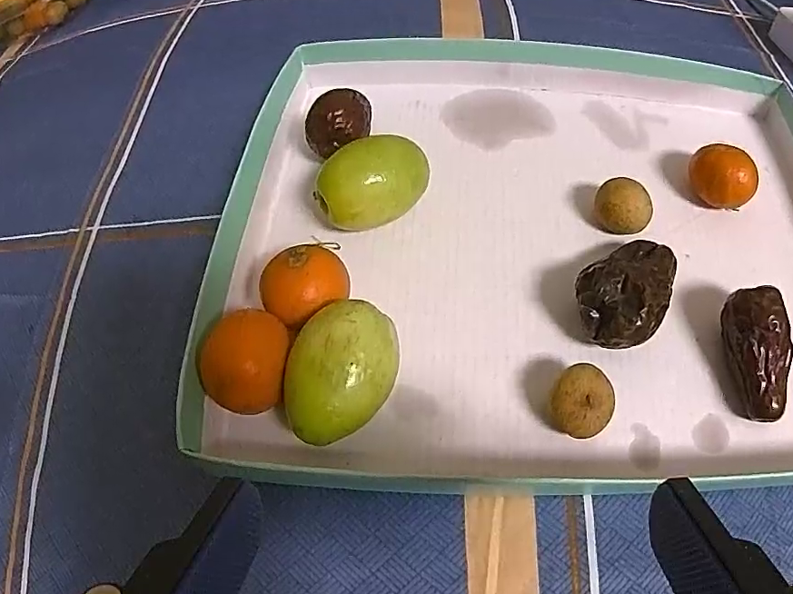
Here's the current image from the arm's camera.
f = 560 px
Input: On screen, relative to the larger green fruit @ (x=341, y=371), is the dark round fruit @ (x=341, y=113) up or down?
Output: Up
Input: If the gripper fingers can only open to 9 centimetres, is the larger green fruit @ (x=341, y=371) too wide to fit between them?
Output: No
